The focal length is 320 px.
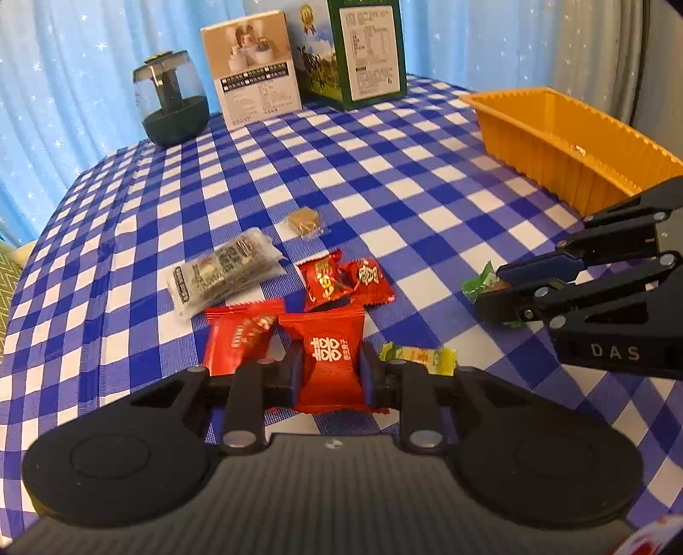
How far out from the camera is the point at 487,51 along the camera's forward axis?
0.660m

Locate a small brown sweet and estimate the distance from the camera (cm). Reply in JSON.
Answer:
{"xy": [304, 220], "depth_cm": 25.3}

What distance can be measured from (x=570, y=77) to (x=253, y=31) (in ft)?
3.555

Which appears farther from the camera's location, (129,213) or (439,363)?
(129,213)

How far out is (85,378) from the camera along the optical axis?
176mm

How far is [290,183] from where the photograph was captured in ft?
1.027

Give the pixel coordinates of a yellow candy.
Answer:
(420, 357)

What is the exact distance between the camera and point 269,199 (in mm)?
299

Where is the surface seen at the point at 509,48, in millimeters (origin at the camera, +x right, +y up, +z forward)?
(505, 633, 639)

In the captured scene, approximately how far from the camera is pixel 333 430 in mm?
148

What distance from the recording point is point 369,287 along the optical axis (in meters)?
0.194

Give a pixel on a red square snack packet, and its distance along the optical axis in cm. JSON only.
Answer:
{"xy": [329, 354], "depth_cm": 13.7}

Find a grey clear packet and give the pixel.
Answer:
(223,274)

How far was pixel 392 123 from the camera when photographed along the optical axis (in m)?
0.394

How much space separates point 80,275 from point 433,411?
352 millimetres

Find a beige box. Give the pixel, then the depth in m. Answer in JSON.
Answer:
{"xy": [252, 69], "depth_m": 0.419}

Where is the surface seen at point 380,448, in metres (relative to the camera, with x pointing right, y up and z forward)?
(0.010, -0.037, 0.057)

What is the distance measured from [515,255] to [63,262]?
0.466 meters

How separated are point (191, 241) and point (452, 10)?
851 millimetres

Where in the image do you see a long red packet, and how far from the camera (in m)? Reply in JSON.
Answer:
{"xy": [240, 335], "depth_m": 0.161}

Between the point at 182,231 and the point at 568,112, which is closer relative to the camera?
the point at 182,231

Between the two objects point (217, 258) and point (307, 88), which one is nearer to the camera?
point (217, 258)

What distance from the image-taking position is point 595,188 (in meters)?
0.195
